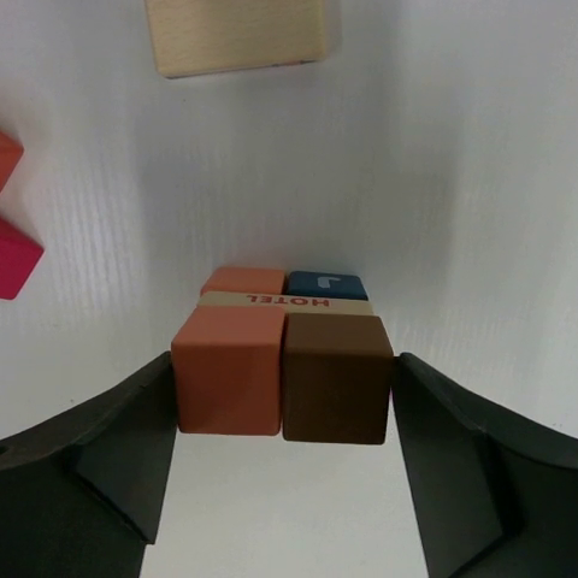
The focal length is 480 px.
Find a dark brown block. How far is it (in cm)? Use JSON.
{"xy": [338, 355], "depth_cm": 12.8}
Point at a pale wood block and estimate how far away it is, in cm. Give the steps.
Location: (202, 36)
Endpoints: (152, 38), (324, 38)
Span in pixels = 324 - 152 = 172 px
True span ≈ 5.9 cm
Depth = focal length × true span / span in pixels = 480 × 5.9 / 172 = 16.5 cm
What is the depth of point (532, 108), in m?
0.18
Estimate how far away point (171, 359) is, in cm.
13.7
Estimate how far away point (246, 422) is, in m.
0.14
